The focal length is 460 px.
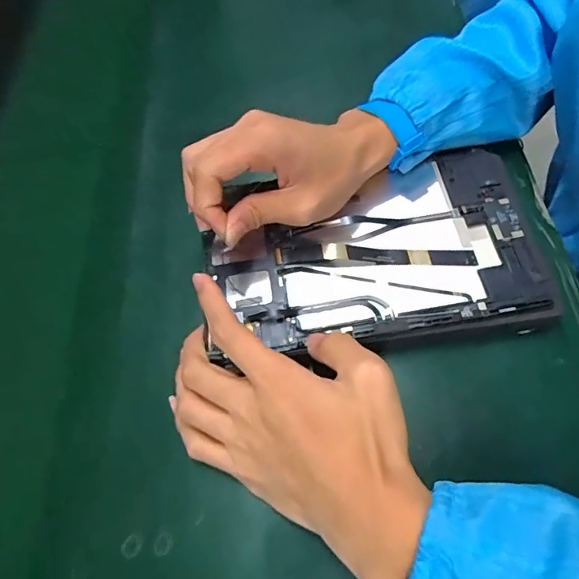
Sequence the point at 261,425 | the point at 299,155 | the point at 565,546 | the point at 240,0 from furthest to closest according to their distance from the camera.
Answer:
the point at 240,0 → the point at 299,155 → the point at 261,425 → the point at 565,546

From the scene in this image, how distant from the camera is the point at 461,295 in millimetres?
318

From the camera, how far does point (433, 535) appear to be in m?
0.218

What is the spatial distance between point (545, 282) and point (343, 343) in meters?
0.159

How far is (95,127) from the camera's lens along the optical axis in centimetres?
108.3

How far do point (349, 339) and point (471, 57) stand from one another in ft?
0.842

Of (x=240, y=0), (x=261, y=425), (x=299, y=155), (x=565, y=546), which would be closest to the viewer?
(x=565, y=546)

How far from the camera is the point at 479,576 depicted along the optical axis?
0.206 m

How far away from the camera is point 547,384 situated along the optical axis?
0.321 m

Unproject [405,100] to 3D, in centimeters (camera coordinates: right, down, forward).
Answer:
(9.1, -14.8, 34.7)

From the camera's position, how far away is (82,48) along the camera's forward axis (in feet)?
3.288

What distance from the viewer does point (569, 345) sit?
32.4 cm

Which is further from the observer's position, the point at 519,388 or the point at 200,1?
the point at 200,1

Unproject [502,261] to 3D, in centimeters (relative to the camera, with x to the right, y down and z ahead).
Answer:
(15.7, -2.0, 32.4)

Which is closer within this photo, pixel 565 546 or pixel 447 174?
pixel 565 546

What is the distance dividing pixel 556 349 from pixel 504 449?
0.083m

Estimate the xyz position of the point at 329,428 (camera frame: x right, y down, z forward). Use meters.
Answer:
(0.023, 0.075, 0.255)

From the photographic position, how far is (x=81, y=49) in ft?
3.296

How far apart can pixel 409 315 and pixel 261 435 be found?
4.96 inches

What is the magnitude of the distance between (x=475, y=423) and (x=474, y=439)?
11mm

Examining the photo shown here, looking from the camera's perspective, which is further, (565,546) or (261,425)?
(261,425)

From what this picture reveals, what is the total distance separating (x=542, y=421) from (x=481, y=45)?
0.970ft

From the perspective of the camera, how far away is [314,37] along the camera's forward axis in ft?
3.465
